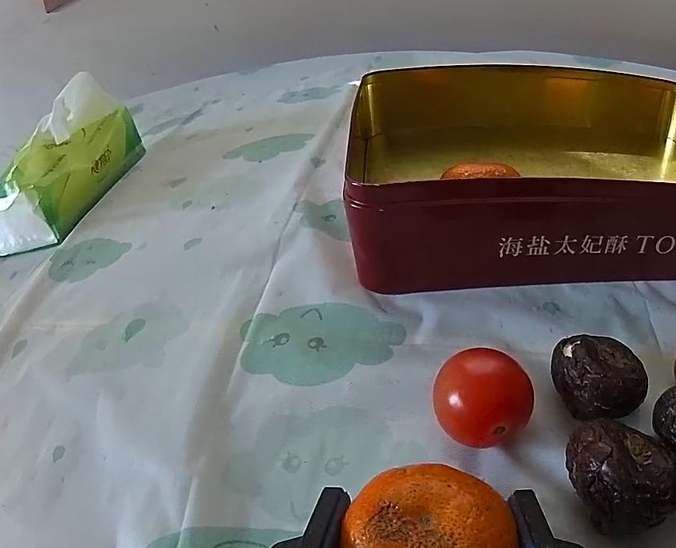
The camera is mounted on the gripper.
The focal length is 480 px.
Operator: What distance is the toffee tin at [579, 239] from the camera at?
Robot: roughly 17.6 centimeters
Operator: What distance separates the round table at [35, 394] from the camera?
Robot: roughly 20.0 centimeters
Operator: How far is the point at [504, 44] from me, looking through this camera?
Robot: roughly 60.5 centimeters
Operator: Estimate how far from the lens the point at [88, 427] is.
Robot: roughly 17.7 centimeters
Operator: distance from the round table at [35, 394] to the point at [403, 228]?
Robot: roughly 19.2 centimeters
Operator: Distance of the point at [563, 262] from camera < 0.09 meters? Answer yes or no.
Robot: no
